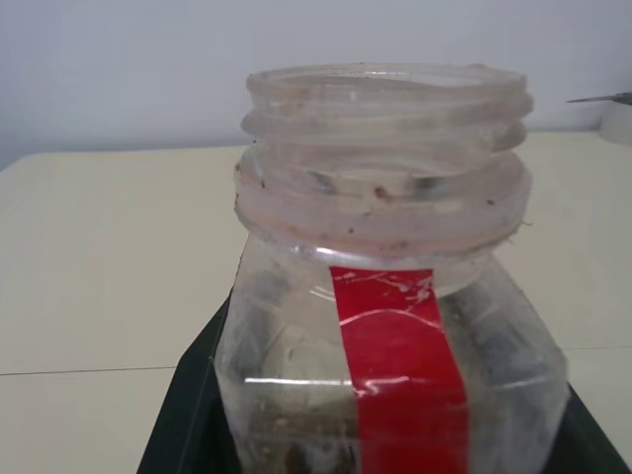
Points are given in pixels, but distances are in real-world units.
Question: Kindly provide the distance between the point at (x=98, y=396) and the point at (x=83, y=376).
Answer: 19 millimeters.

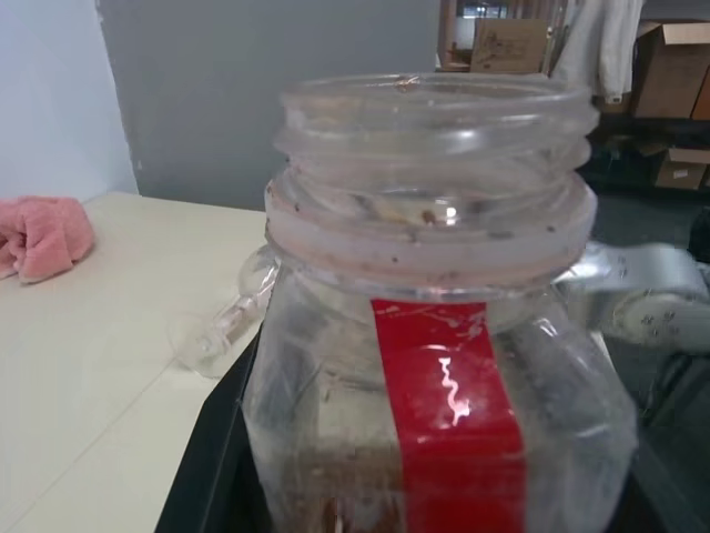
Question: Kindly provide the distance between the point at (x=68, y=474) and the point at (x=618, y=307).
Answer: 380 millimeters.

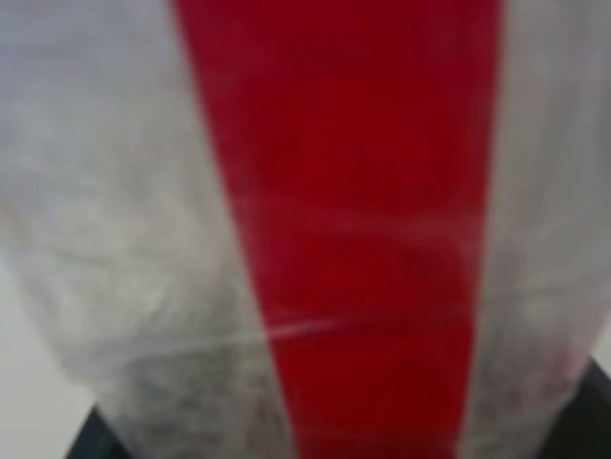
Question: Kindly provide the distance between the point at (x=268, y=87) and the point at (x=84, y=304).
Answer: 118 millimeters.

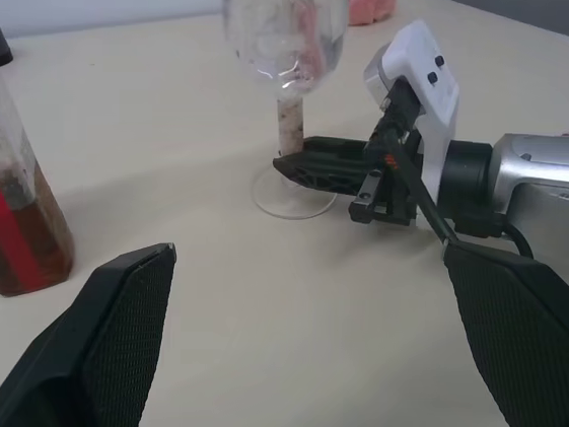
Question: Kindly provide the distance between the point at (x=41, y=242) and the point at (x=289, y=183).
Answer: 171 millimeters.

